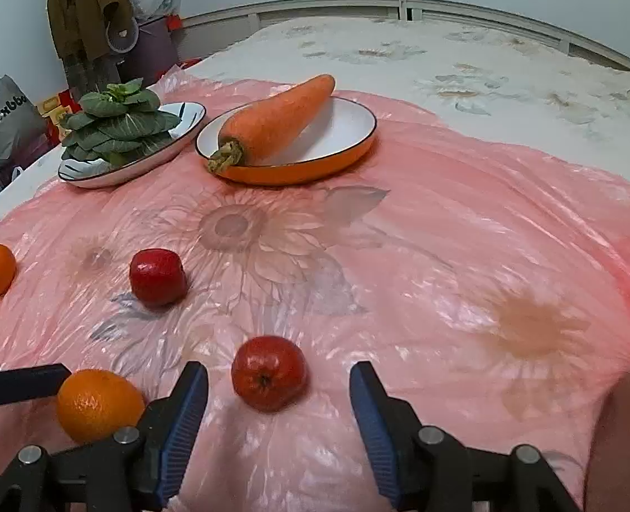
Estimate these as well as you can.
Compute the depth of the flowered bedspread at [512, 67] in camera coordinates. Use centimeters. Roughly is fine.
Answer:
55 centimeters
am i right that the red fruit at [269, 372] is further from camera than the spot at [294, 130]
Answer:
no
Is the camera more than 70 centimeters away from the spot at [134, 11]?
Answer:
yes
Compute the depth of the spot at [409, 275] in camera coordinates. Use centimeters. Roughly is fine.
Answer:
19 centimeters
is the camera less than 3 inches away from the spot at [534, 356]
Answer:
no
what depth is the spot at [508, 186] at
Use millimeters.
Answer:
235 millimeters
